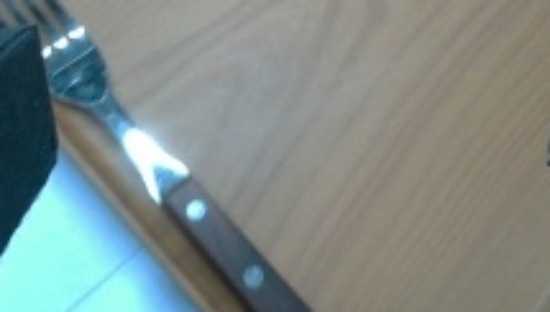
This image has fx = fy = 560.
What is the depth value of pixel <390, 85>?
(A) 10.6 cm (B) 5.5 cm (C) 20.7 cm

(C)

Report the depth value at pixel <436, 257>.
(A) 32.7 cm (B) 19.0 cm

(B)

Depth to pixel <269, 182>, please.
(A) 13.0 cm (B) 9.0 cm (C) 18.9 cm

(C)

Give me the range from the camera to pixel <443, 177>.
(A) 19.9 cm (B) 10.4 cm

(A)

